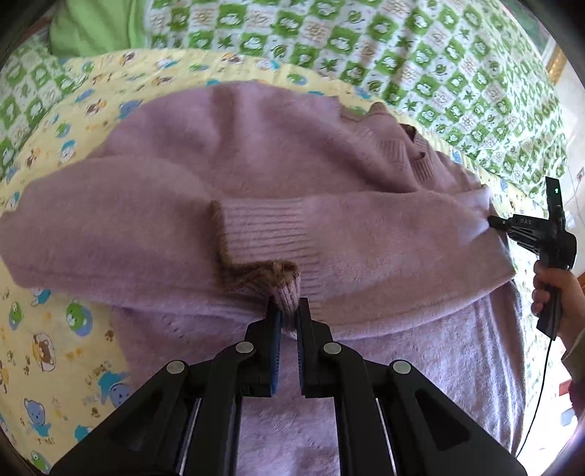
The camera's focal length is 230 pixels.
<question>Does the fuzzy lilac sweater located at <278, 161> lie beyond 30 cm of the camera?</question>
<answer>No.</answer>
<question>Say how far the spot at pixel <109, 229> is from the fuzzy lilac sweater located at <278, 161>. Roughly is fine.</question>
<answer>13 cm.</answer>
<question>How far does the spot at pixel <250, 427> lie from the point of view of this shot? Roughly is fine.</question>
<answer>10 cm.</answer>
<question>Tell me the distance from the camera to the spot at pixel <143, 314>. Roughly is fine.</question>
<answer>12 cm.</answer>
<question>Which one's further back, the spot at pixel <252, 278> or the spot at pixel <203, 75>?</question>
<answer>The spot at pixel <203, 75>.</answer>
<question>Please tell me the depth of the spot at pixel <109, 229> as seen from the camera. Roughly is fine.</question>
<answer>10 cm.</answer>
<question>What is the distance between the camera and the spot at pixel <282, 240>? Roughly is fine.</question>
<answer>14 cm.</answer>
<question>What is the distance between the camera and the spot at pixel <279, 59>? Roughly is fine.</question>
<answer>26 cm.</answer>
